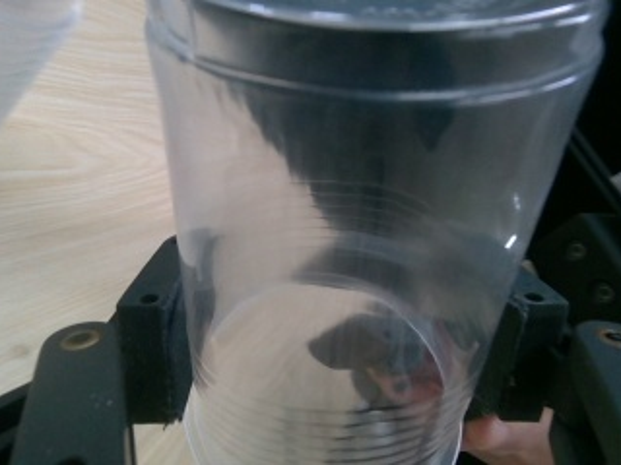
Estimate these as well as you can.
the spot at pixel (573, 212) depth value: 180 millimetres.
the spot at pixel (557, 208) depth value: 184 millimetres.
the spot at pixel (167, 324) depth value: 72 millimetres.
